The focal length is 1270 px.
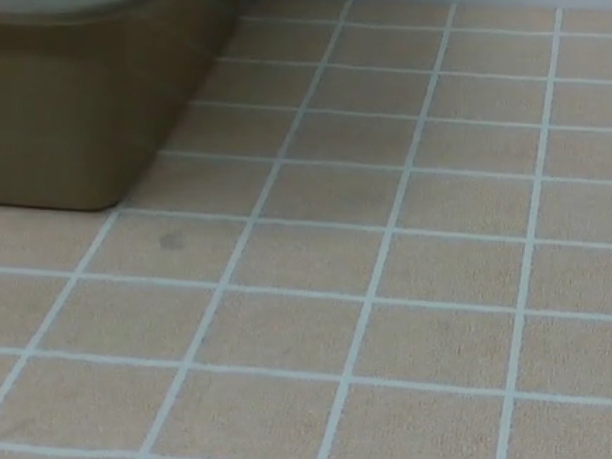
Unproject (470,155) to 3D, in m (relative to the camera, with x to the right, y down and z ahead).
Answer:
(0.061, -0.028, 0.472)

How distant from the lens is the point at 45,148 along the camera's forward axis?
42.7cm

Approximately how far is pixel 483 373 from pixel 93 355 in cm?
11.5

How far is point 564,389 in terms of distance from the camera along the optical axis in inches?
14.16

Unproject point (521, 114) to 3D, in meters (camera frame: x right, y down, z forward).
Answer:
(0.084, -0.045, 0.495)

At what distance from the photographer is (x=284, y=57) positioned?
54.7cm

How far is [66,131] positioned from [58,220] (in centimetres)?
4.0

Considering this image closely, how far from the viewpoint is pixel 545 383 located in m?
0.36

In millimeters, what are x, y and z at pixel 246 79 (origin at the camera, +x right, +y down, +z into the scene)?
(-24, -61, 531)

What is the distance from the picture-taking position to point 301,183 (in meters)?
0.46

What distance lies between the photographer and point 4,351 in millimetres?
390

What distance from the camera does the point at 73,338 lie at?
15.49 inches

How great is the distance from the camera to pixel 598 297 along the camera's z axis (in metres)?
0.40

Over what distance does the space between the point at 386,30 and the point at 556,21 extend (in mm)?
76

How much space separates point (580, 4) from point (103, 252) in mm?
263

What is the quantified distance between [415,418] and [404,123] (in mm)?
171

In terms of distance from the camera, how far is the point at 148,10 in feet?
1.27
